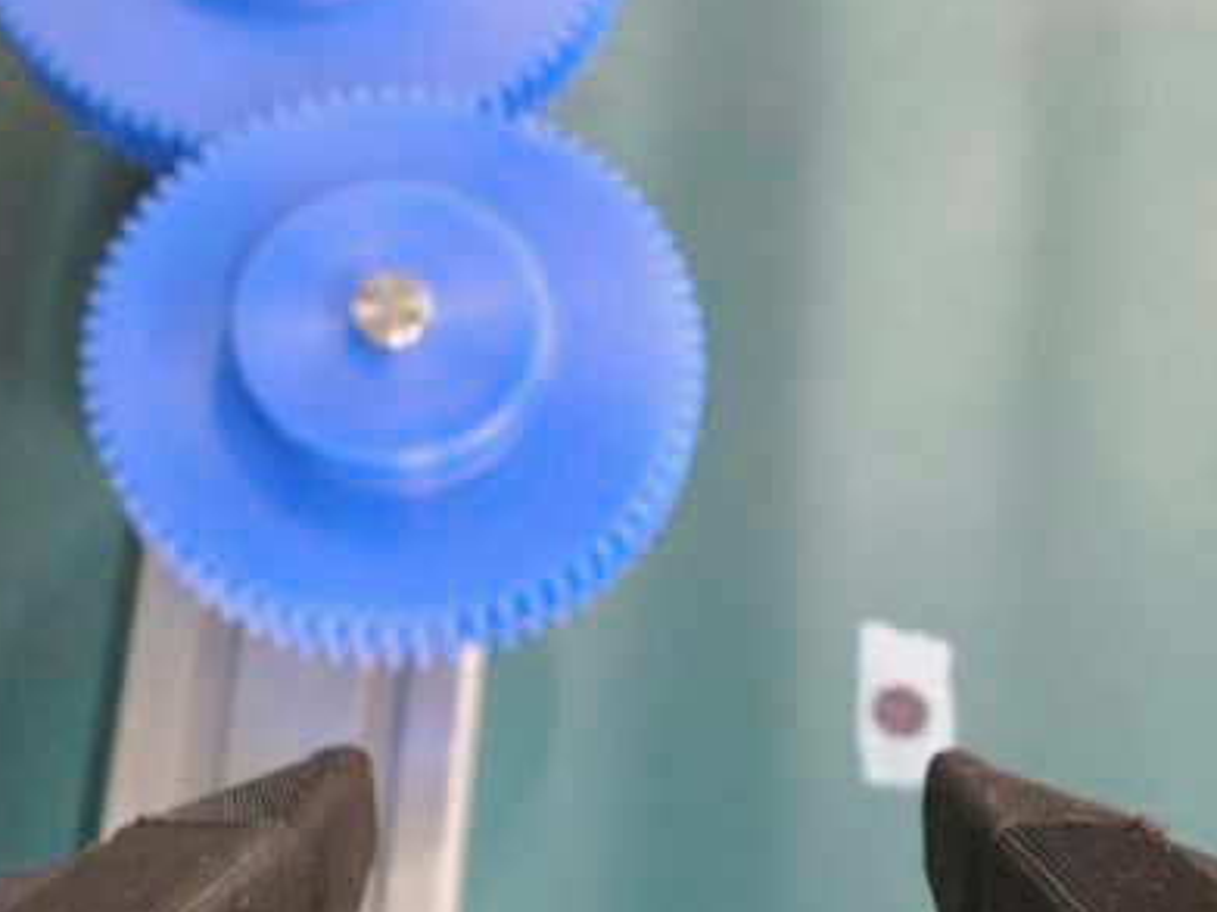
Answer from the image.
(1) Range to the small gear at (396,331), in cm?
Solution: About 30.8 centimeters
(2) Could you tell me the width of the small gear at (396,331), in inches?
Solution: About 3.9 inches
